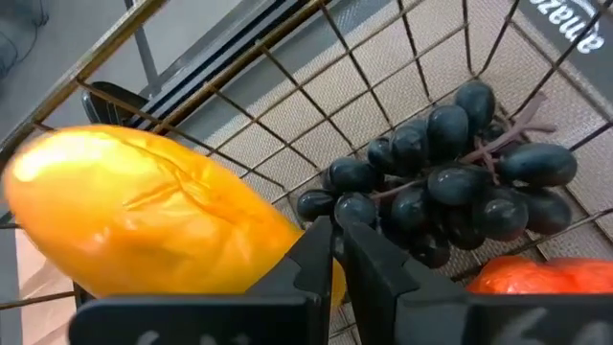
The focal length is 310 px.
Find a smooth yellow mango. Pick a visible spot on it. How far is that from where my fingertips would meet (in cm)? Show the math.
Where the fingertips would meet: at (338, 229), depth ≈ 11.0 cm
Smooth yellow mango: at (149, 224), depth ≈ 8.4 cm
Ahead = object depth − fingertip depth = 8.4 − 11.0 = -2.6 cm
Right of the fingertips ≈ -5.4 cm
Down from the fingertips ≈ -0.6 cm
Straight-line distance = √(ahead² + right² + down²) = √((-2.6)² + (-5.4)² + (-0.6)²) = 6.0 cm
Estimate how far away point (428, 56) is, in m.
0.190
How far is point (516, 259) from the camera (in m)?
0.115
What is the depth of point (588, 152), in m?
0.149
